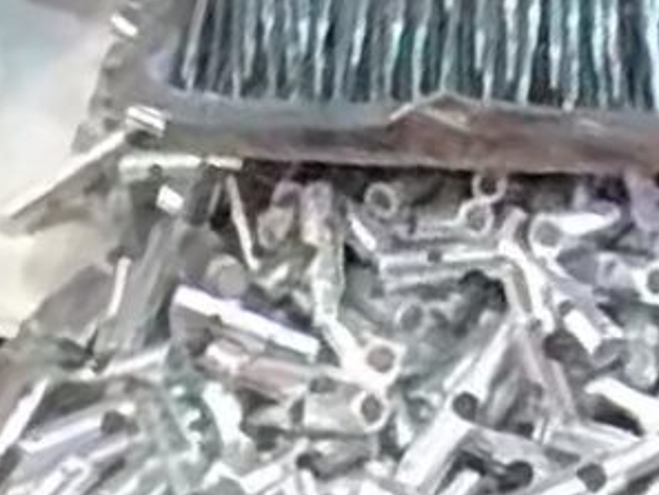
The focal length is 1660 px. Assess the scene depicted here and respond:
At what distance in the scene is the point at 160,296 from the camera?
1.713ft

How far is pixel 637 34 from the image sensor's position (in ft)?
1.785

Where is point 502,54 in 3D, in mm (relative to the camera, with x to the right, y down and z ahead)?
(57, -64, 545)

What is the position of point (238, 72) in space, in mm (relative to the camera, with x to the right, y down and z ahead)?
(-30, -58, 552)

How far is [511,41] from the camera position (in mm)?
549

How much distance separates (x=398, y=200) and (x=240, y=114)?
0.184 feet

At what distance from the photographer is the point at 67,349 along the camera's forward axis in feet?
1.751

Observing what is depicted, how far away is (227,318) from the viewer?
500mm

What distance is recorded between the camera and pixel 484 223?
48.8 centimetres

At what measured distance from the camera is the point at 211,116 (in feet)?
1.688

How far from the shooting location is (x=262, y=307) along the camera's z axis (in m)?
0.503

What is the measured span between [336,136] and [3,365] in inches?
5.23

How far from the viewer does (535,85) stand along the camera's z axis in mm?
537

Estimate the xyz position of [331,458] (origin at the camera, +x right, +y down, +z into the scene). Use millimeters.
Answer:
(1, 58, 457)

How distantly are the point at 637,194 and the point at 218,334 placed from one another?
0.435 ft
